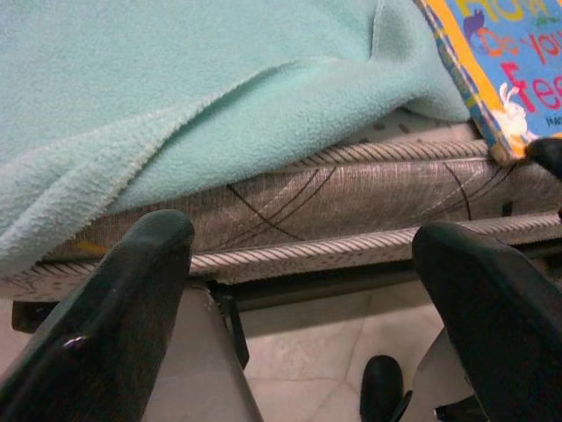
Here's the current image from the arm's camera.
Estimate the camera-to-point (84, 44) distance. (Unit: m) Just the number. 0.184
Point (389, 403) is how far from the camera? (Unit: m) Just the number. 0.556
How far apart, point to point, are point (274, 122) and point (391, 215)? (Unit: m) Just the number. 0.107
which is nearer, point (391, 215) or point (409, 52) point (409, 52)
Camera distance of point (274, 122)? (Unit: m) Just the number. 0.177
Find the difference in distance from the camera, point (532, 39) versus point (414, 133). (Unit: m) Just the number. 0.057
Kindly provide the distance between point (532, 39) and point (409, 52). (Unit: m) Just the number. 0.156
